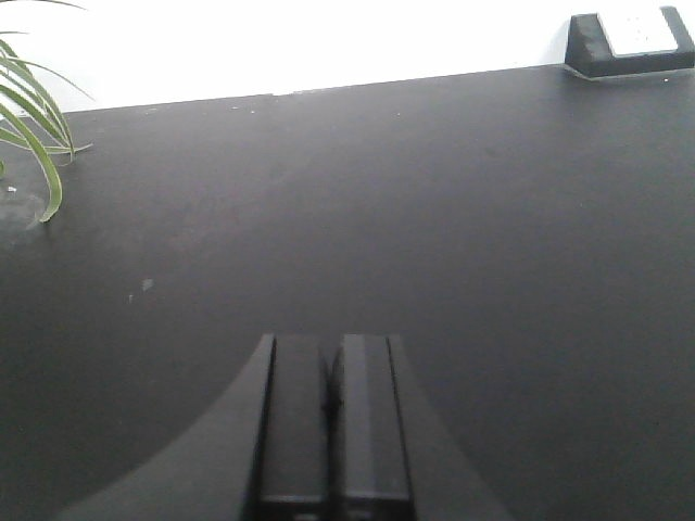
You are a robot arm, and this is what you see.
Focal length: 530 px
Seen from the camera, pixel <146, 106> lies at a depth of 81.9 cm.
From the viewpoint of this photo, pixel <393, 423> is 8.7 cm away.
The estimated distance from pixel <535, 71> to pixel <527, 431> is 66.2 cm.
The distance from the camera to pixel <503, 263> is 38.3 cm.
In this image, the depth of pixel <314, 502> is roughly 7.5 cm.
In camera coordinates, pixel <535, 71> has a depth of 79.1 cm.
